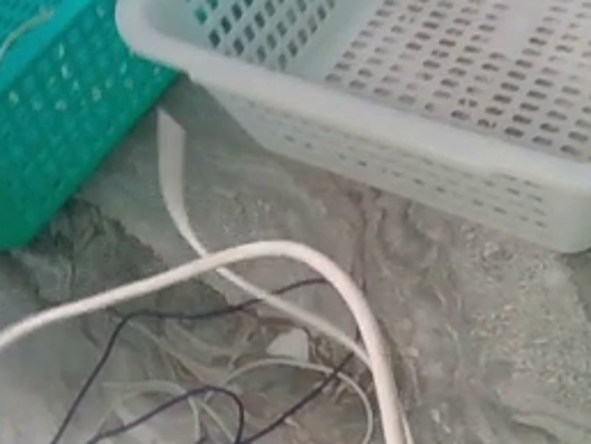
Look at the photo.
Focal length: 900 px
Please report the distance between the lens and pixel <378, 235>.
45 cm, roughly.

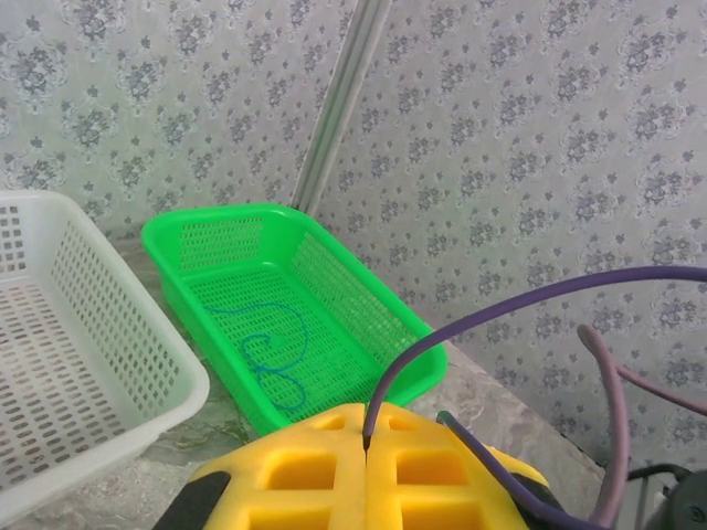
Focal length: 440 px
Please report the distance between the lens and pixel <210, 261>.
63 cm, roughly.

